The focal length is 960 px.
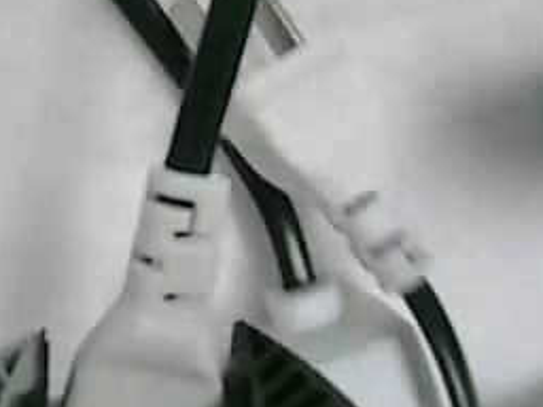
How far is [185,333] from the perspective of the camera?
0.406 feet

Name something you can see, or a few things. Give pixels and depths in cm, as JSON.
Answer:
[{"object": "white plastic two-prong plug", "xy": [160, 295], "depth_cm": 12.3}]

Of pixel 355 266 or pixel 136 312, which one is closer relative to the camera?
pixel 136 312

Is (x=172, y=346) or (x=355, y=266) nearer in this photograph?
(x=172, y=346)

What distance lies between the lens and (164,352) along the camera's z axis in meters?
0.12

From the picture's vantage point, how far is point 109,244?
6.16 inches

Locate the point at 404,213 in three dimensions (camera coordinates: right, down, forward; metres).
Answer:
(0.022, 0.002, 0.168)

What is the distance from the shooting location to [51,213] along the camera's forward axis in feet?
0.50

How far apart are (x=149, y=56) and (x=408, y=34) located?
41 millimetres

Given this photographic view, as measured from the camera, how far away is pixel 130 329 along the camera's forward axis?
123 millimetres

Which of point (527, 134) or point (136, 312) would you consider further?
point (527, 134)

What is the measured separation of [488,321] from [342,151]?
0.146ft

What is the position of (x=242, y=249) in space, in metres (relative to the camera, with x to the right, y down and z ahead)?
(-0.005, 0.008, 0.171)

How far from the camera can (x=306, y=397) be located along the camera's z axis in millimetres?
118

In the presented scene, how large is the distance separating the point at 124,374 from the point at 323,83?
0.06m

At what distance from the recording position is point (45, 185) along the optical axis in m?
0.15

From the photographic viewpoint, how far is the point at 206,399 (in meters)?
0.12

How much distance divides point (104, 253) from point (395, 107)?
5.3cm
